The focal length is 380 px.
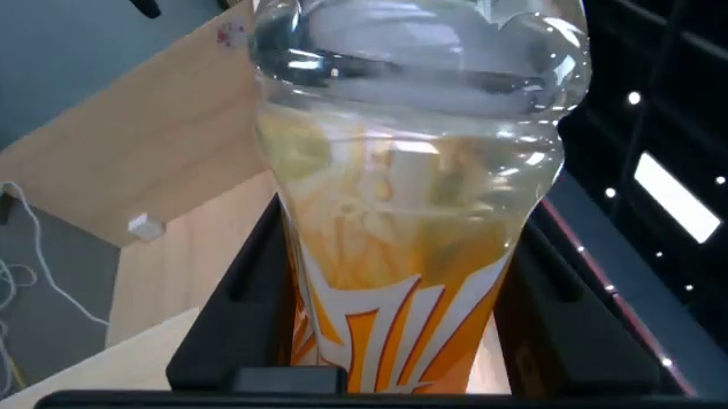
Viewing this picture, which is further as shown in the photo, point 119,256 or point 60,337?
point 119,256

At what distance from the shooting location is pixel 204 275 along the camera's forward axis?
1162 millimetres

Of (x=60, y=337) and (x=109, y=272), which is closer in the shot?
(x=60, y=337)

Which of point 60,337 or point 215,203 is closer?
point 60,337

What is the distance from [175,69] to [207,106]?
0.423 ft

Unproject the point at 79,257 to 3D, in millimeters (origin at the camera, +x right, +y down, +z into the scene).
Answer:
(-940, 177, 1242)

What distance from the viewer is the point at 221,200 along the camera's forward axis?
1.327m

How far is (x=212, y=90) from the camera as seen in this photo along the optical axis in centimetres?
107.5

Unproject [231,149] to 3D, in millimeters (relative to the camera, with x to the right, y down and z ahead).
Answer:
(-429, -178, 1226)

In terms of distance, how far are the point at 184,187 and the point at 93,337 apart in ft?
1.729

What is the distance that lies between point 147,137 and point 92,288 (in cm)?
54.5

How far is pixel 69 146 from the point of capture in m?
1.079

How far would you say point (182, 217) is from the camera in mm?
1358

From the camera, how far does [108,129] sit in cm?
107.4

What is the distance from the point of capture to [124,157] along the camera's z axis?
1.143 metres

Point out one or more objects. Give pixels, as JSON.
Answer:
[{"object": "bottle", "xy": [412, 228]}]

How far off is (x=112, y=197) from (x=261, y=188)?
47.6 centimetres

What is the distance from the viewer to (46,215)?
1.213m
